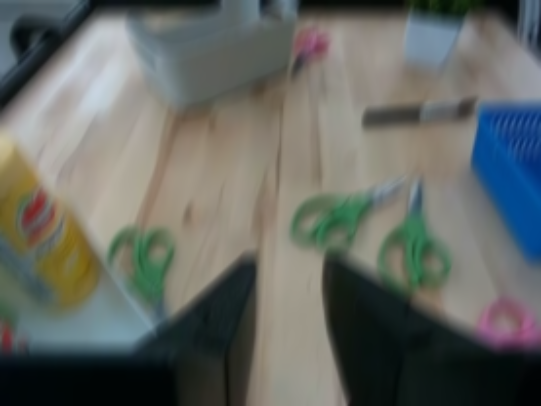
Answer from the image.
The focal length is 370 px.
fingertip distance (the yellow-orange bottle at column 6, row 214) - 17.1 cm
